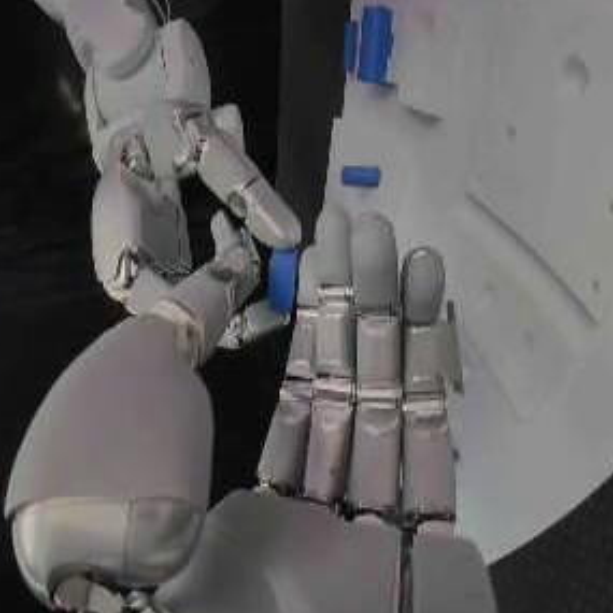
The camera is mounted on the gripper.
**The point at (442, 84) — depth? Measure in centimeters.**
18.2

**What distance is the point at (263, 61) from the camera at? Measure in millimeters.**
597

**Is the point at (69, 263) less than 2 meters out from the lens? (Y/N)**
Y

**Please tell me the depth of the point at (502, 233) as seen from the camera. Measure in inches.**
6.4

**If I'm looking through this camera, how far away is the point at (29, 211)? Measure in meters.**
0.821

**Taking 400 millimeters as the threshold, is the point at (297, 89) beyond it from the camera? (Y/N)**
Y

